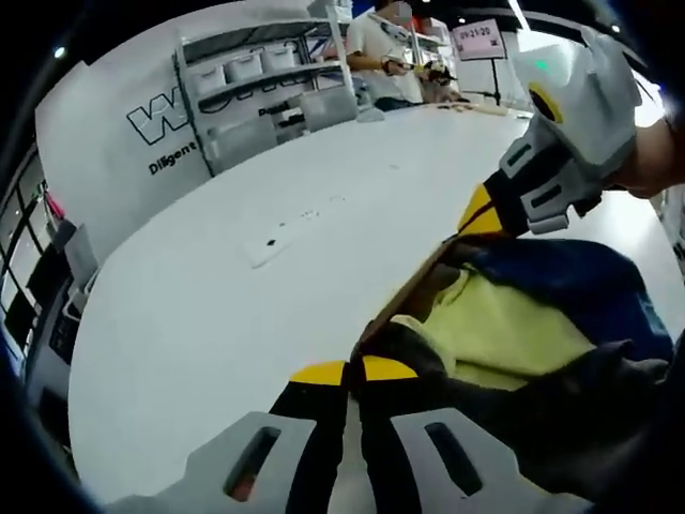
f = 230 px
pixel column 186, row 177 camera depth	1740 mm
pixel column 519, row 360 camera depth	87 mm
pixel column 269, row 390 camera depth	115 mm
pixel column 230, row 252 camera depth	242 mm
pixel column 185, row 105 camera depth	1405 mm
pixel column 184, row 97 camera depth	1346 mm
